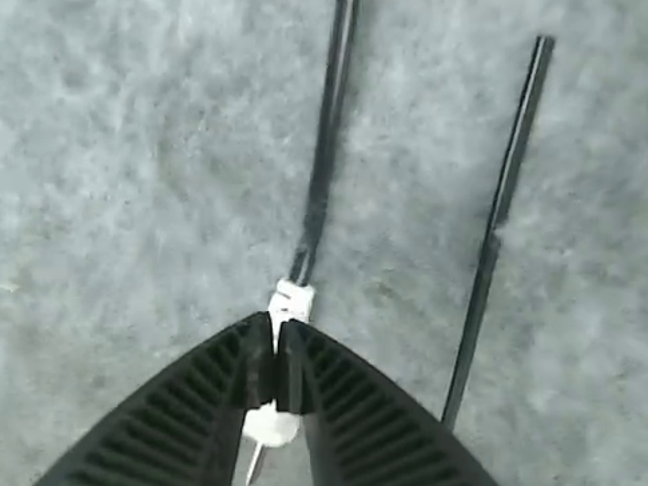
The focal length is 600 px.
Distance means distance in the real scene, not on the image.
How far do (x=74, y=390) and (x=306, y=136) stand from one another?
0.092 metres

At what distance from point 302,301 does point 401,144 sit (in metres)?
0.046

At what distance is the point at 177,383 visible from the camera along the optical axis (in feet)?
0.341

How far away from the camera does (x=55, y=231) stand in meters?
0.145

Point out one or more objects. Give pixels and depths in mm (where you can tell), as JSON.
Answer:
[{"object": "plug cord", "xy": [336, 76]}, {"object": "small white two-prong plug", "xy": [293, 302], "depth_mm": 154}]

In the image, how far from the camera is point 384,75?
138 millimetres

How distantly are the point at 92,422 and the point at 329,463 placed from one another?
0.098m

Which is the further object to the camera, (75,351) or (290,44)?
(75,351)

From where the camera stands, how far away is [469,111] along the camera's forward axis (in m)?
0.143

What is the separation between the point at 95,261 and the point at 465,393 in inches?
4.16

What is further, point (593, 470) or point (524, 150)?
point (593, 470)

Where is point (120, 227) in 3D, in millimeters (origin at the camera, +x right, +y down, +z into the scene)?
(-49, -4, 146)

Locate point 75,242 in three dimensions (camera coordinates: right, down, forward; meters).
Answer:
(-0.060, 0.000, 0.146)

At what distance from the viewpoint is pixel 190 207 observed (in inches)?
5.73

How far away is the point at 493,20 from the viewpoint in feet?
0.446

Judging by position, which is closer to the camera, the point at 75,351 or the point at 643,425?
the point at 75,351

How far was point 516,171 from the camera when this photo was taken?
14.8 cm

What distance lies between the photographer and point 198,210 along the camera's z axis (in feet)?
0.478
